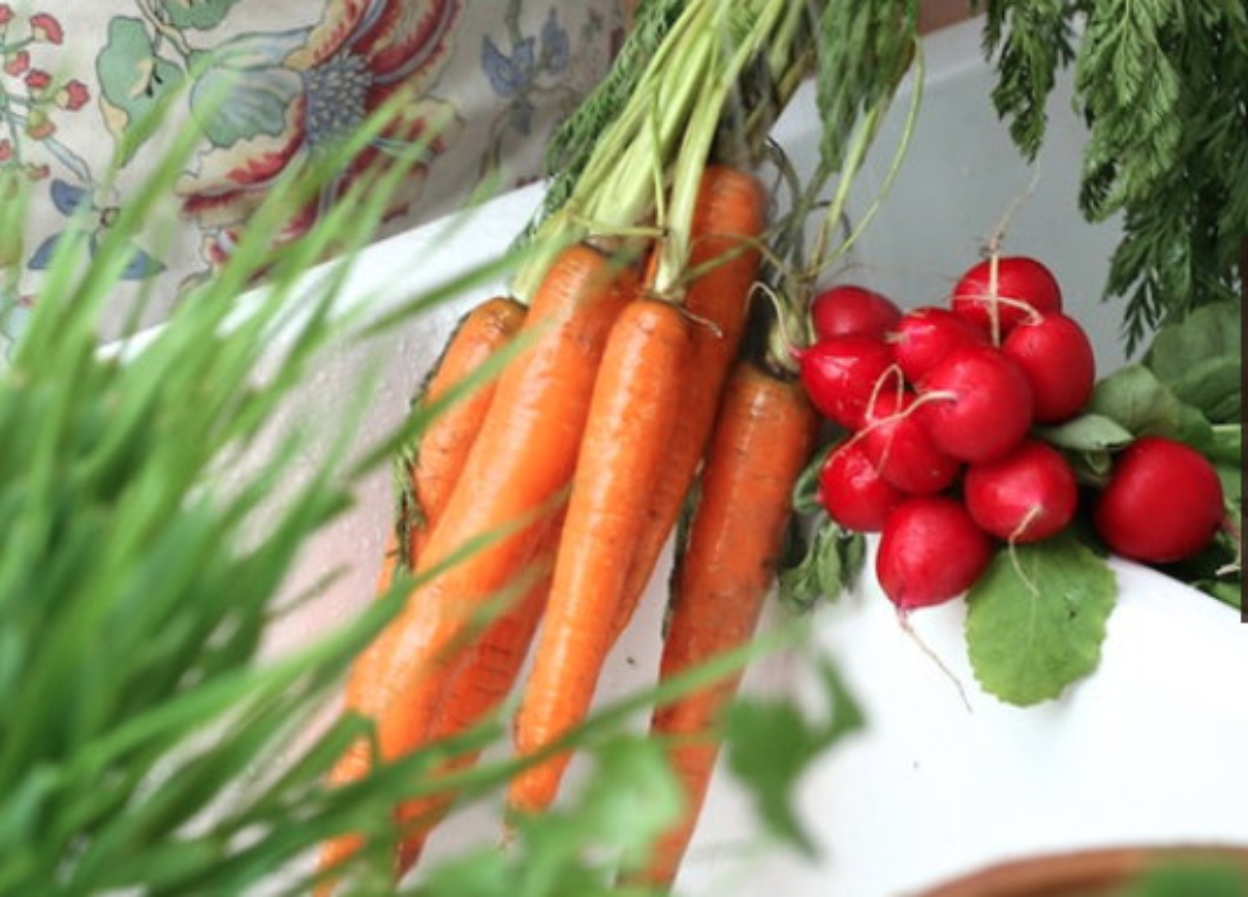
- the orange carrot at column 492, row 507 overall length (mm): 177
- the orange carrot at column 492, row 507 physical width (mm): 25
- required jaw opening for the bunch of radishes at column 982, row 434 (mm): 110
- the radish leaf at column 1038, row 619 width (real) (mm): 42
